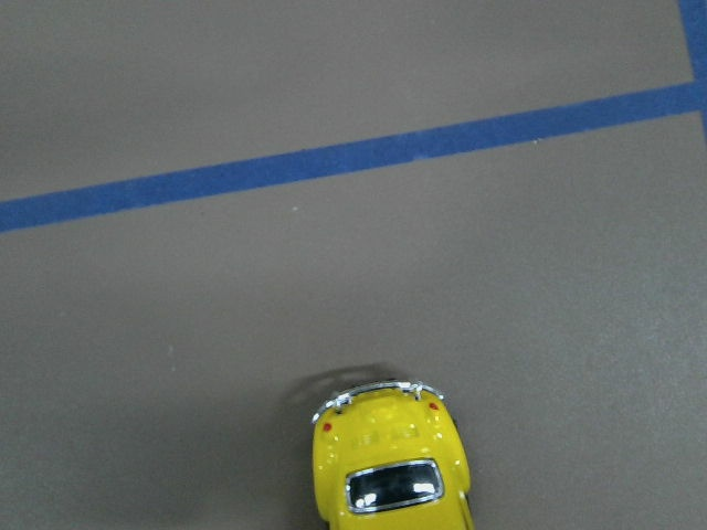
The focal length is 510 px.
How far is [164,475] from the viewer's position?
16.7cm

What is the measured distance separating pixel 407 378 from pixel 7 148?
6.03 inches

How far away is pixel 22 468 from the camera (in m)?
0.17

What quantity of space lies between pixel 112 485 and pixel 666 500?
0.18 m

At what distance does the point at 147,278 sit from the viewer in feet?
0.55

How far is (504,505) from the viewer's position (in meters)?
0.17

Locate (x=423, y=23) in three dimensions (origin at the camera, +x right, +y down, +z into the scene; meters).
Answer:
(0.024, -0.081, 0.171)

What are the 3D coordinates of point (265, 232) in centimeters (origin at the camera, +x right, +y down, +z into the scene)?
(-2.9, -1.0, 16.9)

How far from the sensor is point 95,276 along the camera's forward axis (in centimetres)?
16.8

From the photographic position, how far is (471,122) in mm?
170

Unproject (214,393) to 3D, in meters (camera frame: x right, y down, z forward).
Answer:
(-0.046, 0.043, 0.167)

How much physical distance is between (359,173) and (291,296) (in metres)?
0.05

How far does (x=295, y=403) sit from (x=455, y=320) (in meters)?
0.06

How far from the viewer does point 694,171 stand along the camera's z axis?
0.560 feet

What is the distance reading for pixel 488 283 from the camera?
0.17 metres

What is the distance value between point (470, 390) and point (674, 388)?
2.69 inches

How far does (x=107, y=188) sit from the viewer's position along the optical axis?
169 millimetres

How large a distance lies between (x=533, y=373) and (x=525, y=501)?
4.2cm
